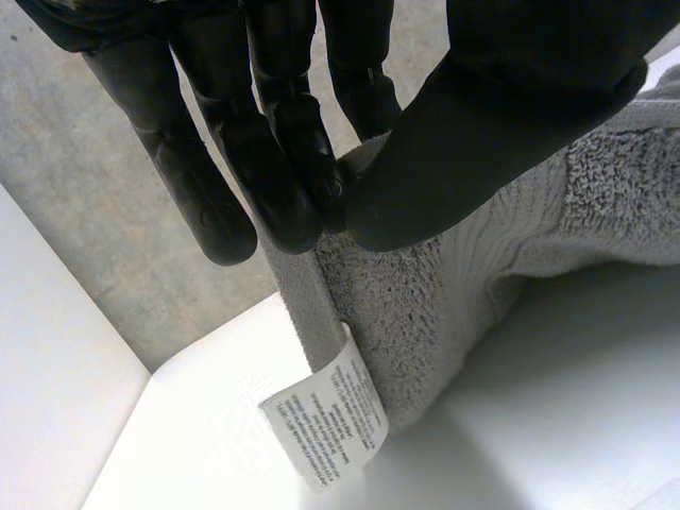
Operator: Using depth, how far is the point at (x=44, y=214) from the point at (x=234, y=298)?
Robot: 28.9 cm
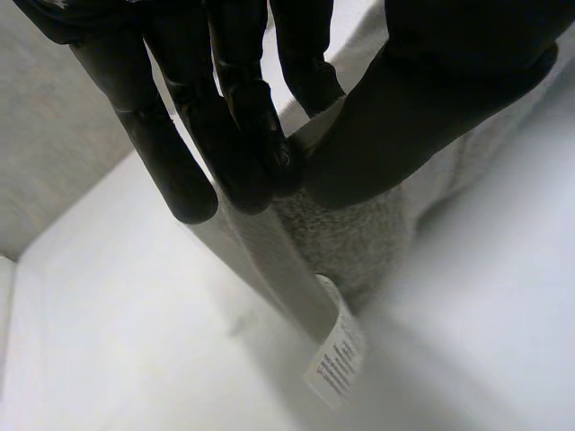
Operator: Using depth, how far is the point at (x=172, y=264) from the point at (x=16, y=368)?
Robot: 23.9 cm
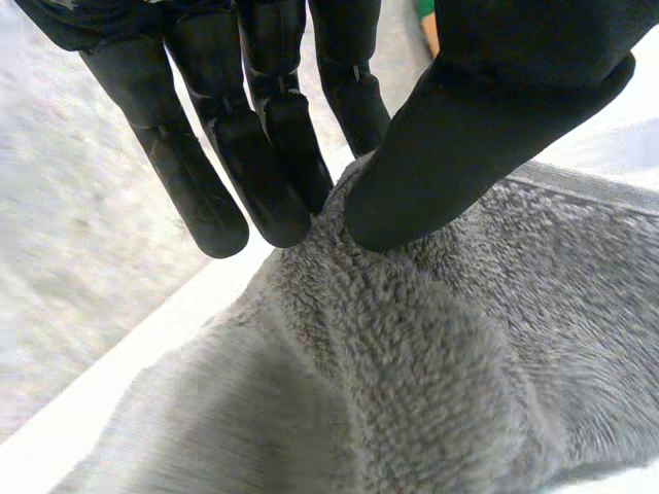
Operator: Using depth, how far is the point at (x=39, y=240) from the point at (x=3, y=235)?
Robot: 3.4 cm
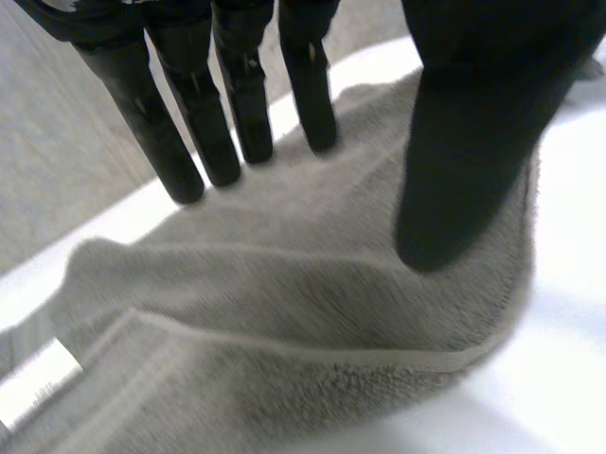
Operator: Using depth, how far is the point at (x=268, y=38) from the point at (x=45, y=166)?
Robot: 53.1 cm
